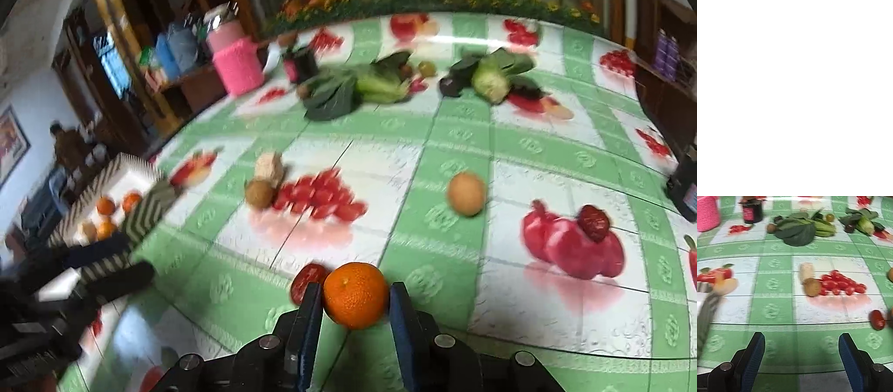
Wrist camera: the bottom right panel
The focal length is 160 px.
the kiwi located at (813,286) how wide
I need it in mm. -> 25 mm
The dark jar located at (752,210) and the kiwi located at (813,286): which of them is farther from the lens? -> the dark jar
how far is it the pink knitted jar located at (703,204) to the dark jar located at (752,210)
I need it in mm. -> 134 mm
